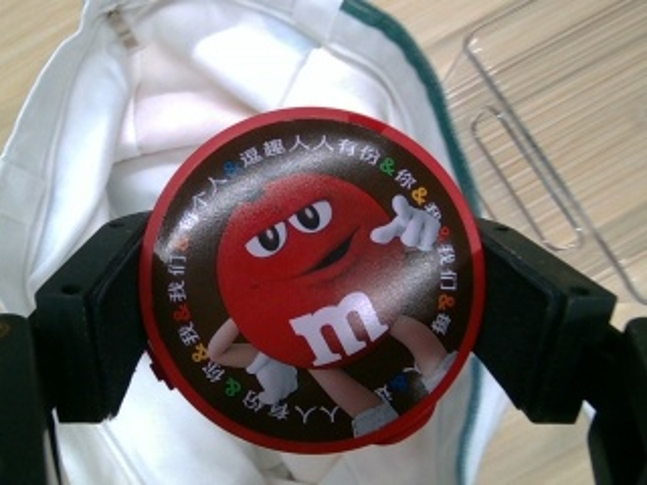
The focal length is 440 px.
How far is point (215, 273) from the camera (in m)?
0.07
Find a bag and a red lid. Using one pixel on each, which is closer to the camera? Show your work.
Bag: pixel (168, 67), depth ≈ 29.0 cm
Red lid: pixel (312, 255), depth ≈ 7.5 cm
Compare the depths: 7.5 < 29.0
Closer: red lid
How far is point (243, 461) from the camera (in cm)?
21.7
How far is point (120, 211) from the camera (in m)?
0.29
